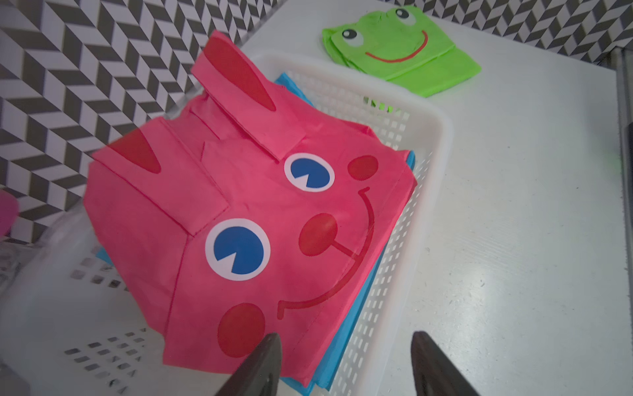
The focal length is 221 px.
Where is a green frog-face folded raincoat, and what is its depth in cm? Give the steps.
Position in the image: (394, 50)
Endpoints: (349, 24), (476, 74)
Apparent size = sqrt((476 - 349)**2 + (74 - 24)**2) = 136 px
Actual size ~ 25.1 cm
Distance from the camera = focal length * actual size / apparent size = 221 * 25.1 / 136 = 40.8 cm
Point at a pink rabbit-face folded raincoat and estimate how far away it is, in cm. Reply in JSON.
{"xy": [239, 212], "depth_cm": 19.1}
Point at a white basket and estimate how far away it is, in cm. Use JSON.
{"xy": [435, 137], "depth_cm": 23.7}
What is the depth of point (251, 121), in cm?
21.2
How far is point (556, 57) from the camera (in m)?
0.436
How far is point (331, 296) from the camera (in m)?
0.171
